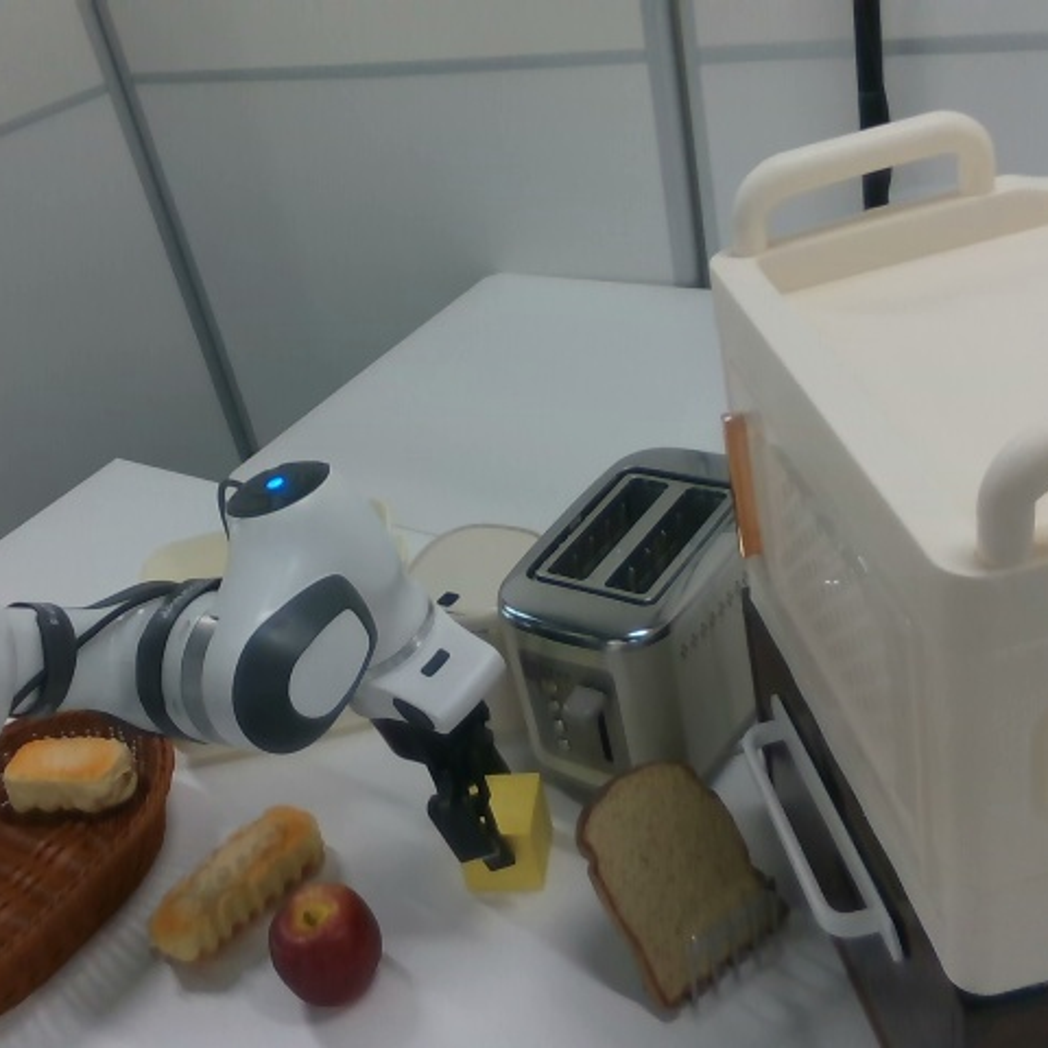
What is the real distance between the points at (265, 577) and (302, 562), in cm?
2.5
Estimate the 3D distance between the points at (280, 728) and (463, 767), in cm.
20.2
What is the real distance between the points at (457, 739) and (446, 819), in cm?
5.5
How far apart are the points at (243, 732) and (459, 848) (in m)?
0.225
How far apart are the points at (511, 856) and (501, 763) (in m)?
0.089
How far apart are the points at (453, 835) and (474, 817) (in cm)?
2.0
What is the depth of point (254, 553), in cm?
78.9
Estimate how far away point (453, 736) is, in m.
0.911
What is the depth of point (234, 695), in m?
0.760
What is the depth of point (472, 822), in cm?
90.8
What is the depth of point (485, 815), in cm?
94.1
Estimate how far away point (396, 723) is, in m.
0.897
